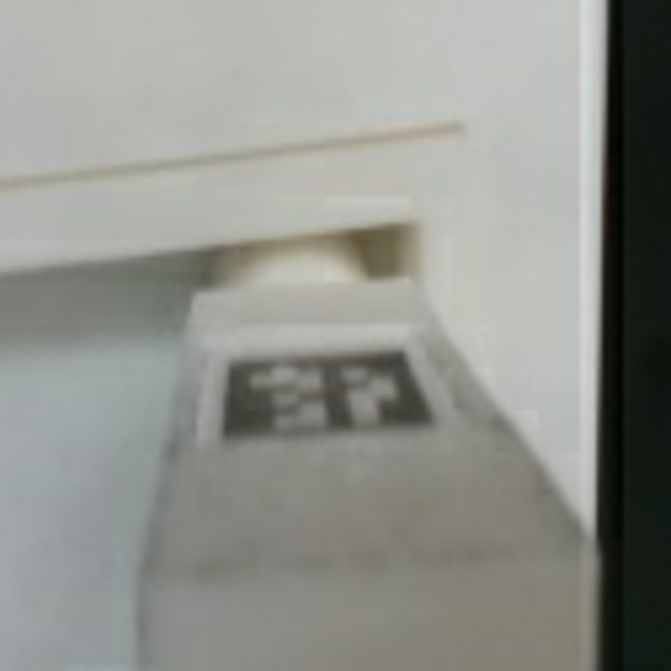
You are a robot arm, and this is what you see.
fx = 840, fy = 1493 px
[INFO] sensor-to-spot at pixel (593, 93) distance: 4.9 in.
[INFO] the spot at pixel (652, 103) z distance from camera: 6.1 in.
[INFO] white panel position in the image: (61, 103)
